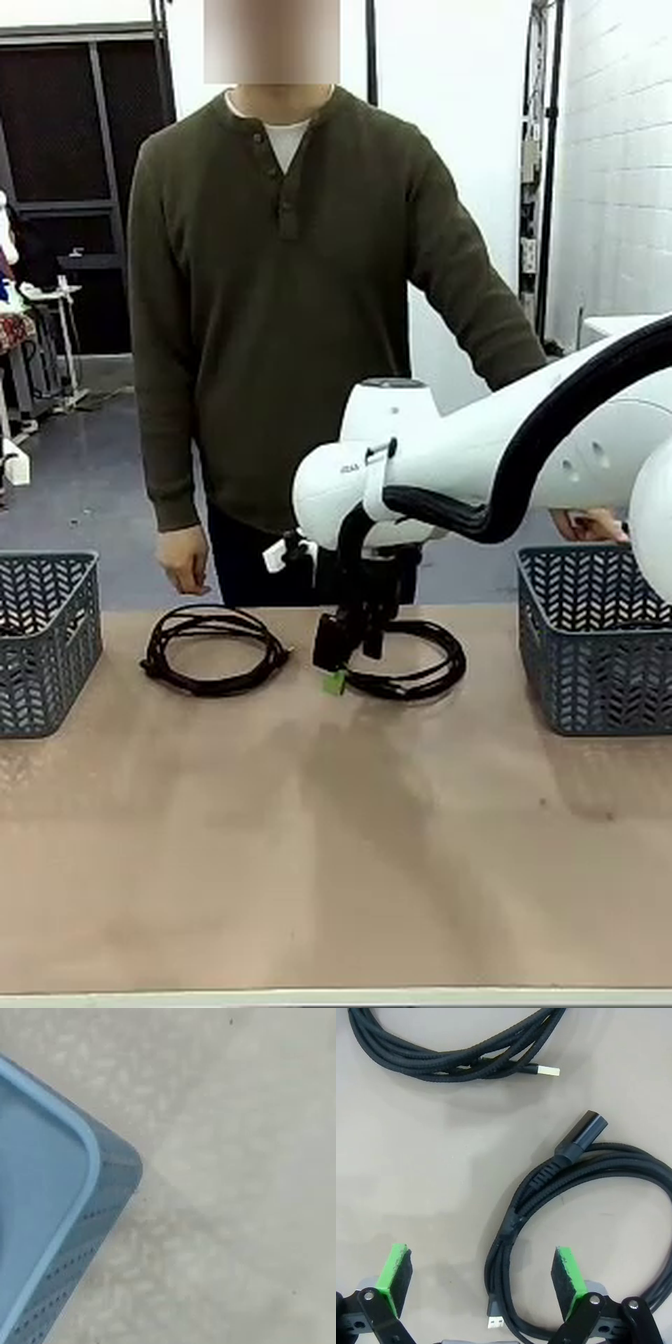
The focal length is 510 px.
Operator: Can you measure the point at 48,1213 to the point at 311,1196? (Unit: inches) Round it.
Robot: 7 in
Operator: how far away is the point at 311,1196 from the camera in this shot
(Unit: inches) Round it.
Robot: 12 in
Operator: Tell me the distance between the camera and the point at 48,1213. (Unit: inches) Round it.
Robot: 13 in
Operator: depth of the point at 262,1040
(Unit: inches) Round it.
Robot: 12 in
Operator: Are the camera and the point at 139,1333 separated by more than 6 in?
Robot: yes
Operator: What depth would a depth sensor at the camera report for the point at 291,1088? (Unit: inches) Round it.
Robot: 12 in
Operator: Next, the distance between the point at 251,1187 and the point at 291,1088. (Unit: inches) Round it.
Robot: 3 in
